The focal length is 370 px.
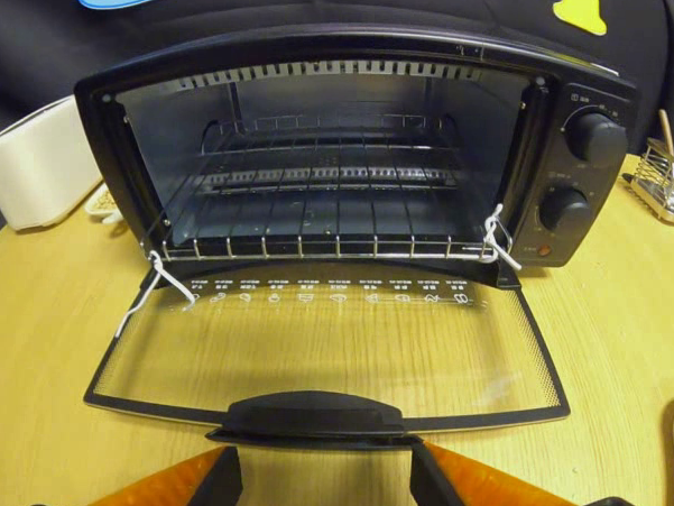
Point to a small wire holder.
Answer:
[668, 178]

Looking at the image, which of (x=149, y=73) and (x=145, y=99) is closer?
(x=149, y=73)

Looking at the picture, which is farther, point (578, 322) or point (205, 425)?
point (578, 322)

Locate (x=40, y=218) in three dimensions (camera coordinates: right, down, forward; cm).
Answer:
(-37.1, -6.8, 35.3)

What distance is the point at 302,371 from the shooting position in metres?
0.211

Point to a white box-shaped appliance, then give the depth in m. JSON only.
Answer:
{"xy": [35, 163], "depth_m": 0.313}

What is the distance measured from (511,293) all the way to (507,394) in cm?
9.8

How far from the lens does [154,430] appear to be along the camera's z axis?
179mm

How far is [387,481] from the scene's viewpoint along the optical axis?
0.520 feet

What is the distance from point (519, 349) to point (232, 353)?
7.69 inches

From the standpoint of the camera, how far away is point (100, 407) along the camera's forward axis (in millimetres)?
187

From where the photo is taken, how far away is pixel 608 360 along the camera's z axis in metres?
0.210

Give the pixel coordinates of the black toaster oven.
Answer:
(343,154)

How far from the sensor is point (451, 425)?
0.179m

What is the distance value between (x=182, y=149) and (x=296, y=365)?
20.7 centimetres

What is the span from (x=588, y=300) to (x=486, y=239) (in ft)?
0.440

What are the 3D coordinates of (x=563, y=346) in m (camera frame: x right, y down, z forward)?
(0.168, 0.072, 0.226)

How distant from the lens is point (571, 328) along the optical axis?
0.238 m

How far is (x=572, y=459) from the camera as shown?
0.510 feet

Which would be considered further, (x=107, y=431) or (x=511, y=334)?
(x=511, y=334)
